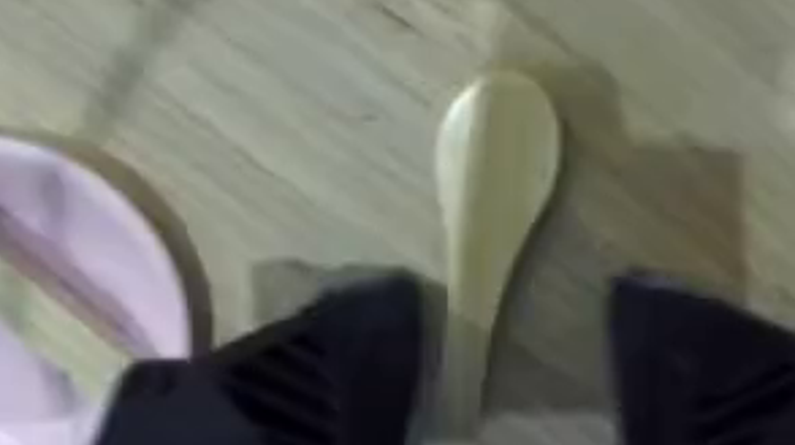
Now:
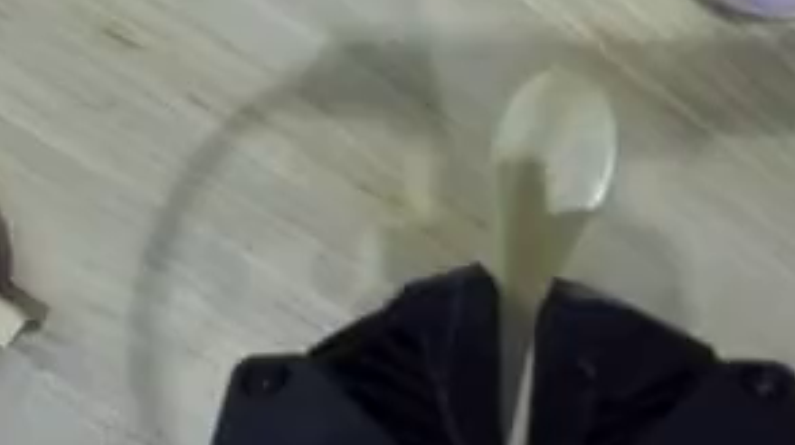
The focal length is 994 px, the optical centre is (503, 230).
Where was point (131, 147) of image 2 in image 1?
[394, 184]
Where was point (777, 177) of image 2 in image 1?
out of view
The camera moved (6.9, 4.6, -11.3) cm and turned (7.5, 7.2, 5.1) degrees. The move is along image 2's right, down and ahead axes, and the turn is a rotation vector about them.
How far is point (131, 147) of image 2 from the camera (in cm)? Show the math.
In image 1: (394, 184)
Lens distortion: small
Without the rotation = (394, 184) rotated by (-7.5, -7.2, -5.1) degrees = (267, 331)
Shift in y = 331 - 147 = 184 px
Pixels from centre = 331 - 230 = 101 px
Depth = (focal length × move down - pixels from centre × move ahead) / shift = (994 × 4.6 - 101 × (-11.3)) / 184 = (4572.4 - (-1141.3)) / 184 = 5713.7 / 184 = 31.1 cm
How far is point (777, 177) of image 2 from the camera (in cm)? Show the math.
In image 1: out of view, so can't triangulate
Depth ≈ 33.9 cm
